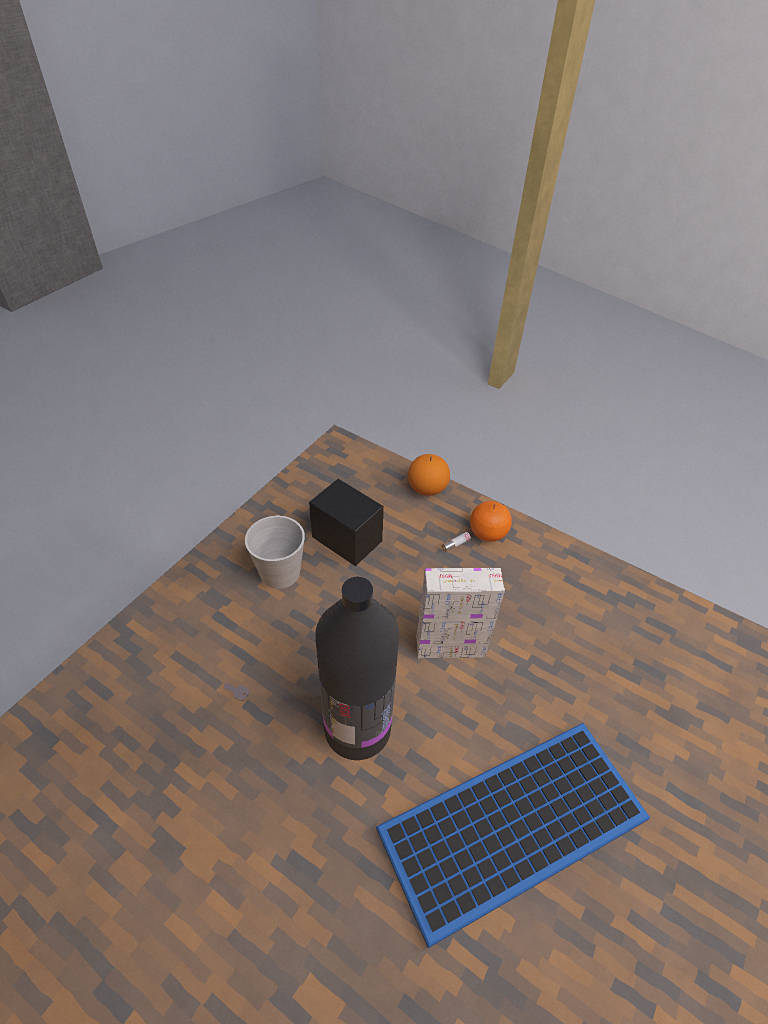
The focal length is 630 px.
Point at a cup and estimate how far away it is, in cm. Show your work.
Location: (276, 545)
Opposite edges: (265, 518), (294, 581)
Apparent size = sqrt((294 - 265)^2 + (581 - 518)^2) = 69 px
Actual size: about 10.5 cm
Depth = focal length * actual size / apparent size = 630 * 10.5 / 69 = 95.9 cm
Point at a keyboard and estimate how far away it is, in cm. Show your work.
Location: (507, 831)
Opposite edges: (401, 887), (612, 764)
Apparent size = sqrt((612 - 401)^2 + (887 - 764)^2) = 244 px
Actual size: about 29.8 cm
Depth = focal length * actual size / apparent size = 630 * 29.8 / 244 = 76.9 cm
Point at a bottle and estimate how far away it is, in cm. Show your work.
Location: (357, 671)
Opposite edges: (318, 668), (396, 668)
Apparent size = 396 - 318 = 78 px
Actual size: about 8.2 cm
Depth = focal length * actual size / apparent size = 630 * 8.2 / 78 = 66.2 cm
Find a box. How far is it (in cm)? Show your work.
Location: (458, 611)
Opposite edges: (419, 613), (498, 613)
Apparent size = 498 - 419 = 79 px
Actual size: about 10.3 cm
Depth = focal length * actual size / apparent size = 630 * 10.3 / 79 = 82.1 cm
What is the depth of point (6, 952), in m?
0.66
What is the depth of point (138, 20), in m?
2.61
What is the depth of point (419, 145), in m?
3.17
